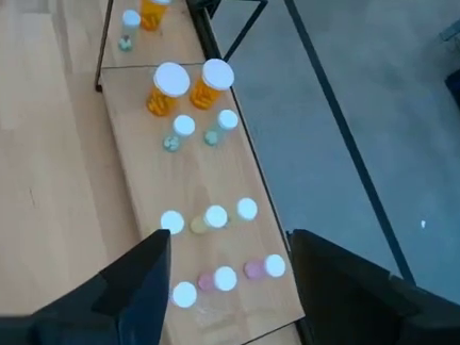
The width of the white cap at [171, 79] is 4.5cm.
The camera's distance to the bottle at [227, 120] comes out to 44.9cm.
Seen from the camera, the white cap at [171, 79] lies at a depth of 43.1cm.
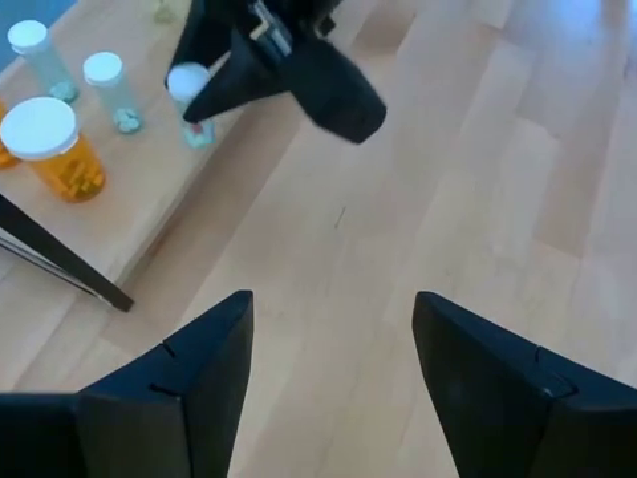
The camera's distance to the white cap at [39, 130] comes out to 26.4cm.
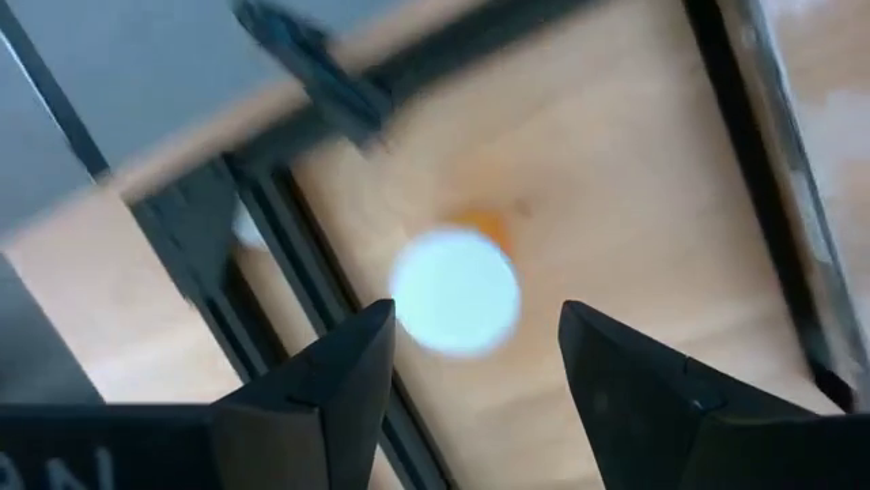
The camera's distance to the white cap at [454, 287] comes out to 15.3cm.
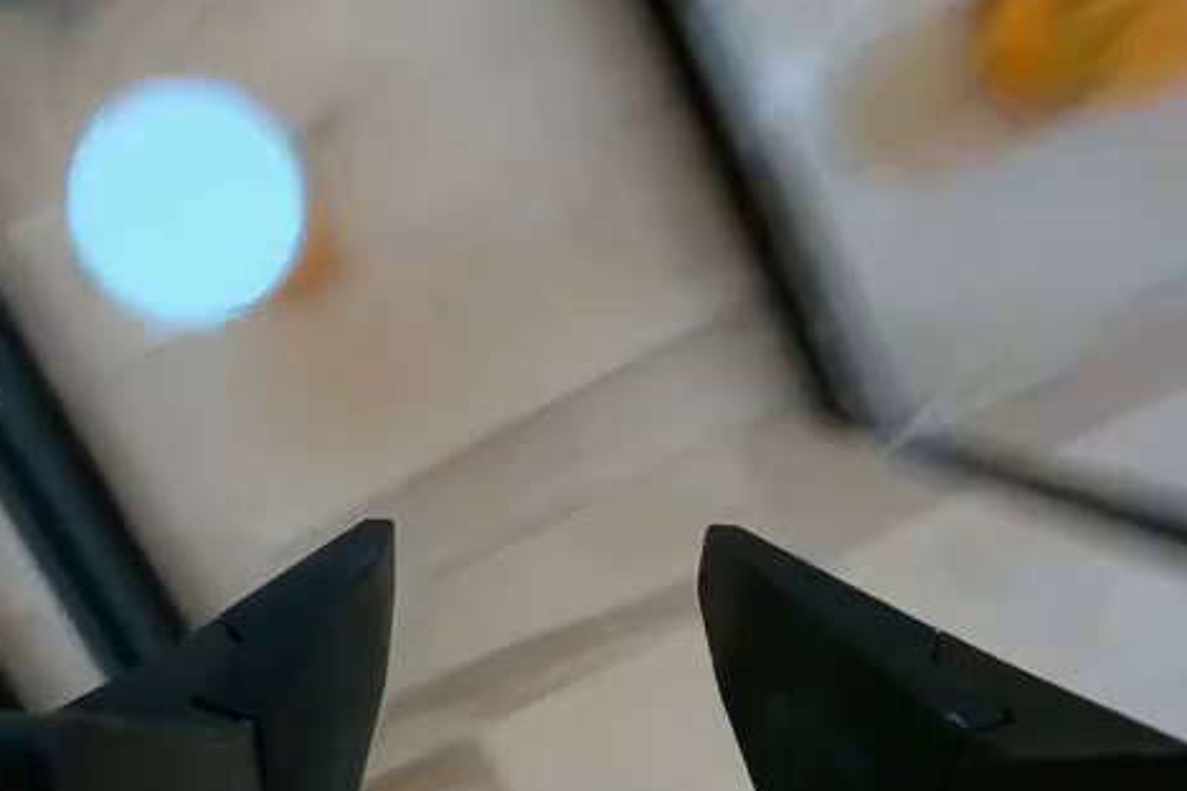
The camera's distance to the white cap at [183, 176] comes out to 15.4cm.
